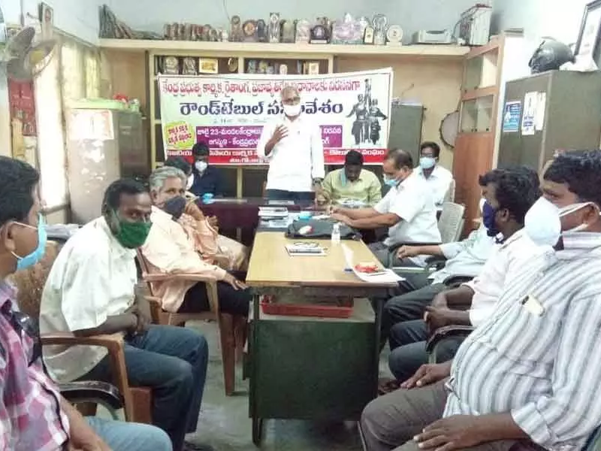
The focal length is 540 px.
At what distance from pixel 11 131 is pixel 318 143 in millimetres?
2535

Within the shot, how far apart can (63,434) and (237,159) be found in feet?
16.1

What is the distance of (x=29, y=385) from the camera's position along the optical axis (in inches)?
44.0

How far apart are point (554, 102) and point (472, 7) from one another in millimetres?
2412

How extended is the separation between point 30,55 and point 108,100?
122 centimetres

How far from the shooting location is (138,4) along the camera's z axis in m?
5.98

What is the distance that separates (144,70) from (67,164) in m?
2.17

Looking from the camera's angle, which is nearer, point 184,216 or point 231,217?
point 184,216

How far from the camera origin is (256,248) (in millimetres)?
2849

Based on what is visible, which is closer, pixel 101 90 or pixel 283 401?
pixel 283 401

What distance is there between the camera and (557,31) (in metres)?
4.72

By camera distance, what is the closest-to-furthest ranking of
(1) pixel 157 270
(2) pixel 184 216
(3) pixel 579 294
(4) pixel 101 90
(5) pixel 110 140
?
(3) pixel 579 294 < (1) pixel 157 270 < (2) pixel 184 216 < (5) pixel 110 140 < (4) pixel 101 90

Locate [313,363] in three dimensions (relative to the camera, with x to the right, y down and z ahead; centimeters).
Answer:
(5, 57, 226)

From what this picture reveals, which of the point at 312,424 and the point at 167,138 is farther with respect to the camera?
the point at 167,138

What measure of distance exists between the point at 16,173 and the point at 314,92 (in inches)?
198

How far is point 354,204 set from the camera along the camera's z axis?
15.3ft

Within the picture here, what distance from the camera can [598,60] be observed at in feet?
13.5

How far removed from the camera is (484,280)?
7.40ft

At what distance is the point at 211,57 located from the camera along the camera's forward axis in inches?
229

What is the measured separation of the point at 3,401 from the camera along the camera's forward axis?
3.32 feet

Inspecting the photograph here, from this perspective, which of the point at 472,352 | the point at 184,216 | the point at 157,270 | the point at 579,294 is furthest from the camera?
the point at 184,216

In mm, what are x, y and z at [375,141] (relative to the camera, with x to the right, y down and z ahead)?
(806, -907, 5893)

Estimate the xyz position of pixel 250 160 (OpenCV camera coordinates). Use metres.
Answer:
(-0.55, -0.72, 5.96)
